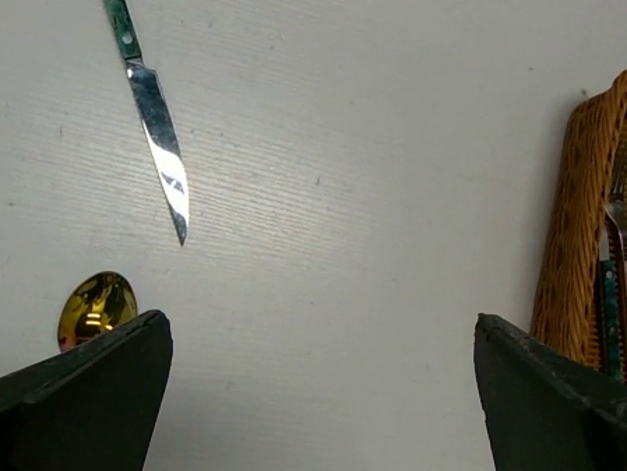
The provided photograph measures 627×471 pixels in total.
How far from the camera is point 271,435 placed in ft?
1.19

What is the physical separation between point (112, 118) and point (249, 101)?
0.09 meters

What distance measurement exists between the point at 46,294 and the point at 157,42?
17.3cm

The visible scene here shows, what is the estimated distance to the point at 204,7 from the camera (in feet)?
1.23

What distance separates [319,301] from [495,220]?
0.512 ft

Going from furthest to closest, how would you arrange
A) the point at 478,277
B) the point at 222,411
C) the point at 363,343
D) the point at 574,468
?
the point at 478,277 → the point at 363,343 → the point at 222,411 → the point at 574,468

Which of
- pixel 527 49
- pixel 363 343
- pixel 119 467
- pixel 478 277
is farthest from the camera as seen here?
pixel 527 49

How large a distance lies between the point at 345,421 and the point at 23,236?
23.9cm

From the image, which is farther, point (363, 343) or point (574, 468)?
point (363, 343)

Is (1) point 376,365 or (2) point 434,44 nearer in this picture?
(1) point 376,365

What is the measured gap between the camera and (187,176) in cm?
36.3

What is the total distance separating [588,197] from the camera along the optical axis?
14.99 inches

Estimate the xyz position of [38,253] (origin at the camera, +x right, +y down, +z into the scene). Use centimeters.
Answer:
(-16.5, 1.1, 33.5)

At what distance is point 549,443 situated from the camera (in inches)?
3.60

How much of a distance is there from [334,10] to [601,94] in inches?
8.44

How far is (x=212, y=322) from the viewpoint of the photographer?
0.36 meters

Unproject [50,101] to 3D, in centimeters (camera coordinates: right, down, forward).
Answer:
(-16.0, -8.1, 34.4)

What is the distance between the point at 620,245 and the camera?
434 millimetres

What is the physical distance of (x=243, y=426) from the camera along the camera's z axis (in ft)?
1.18

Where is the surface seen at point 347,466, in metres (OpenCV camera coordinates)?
(0.024, 0.162, 0.376)

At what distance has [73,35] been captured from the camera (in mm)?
351

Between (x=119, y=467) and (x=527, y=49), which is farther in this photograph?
(x=527, y=49)

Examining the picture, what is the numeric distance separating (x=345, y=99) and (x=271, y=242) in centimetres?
11.6
